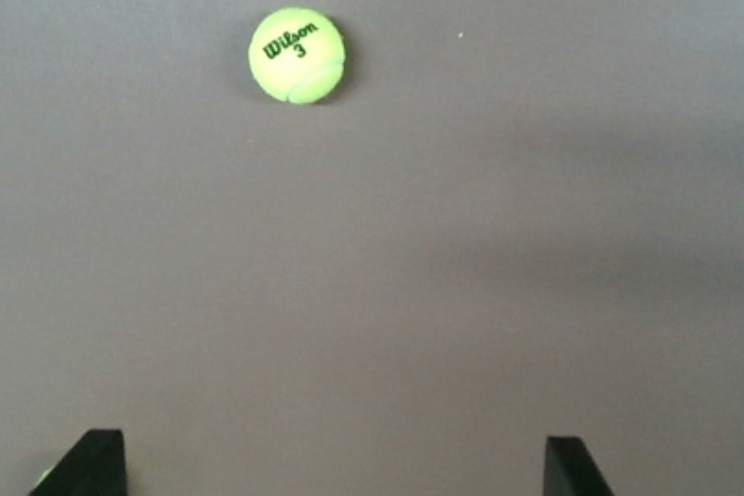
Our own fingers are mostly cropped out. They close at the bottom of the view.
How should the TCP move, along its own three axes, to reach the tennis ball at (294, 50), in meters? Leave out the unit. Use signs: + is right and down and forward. [-0.049, -0.140, 0.341]
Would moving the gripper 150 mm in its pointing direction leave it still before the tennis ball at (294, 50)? yes
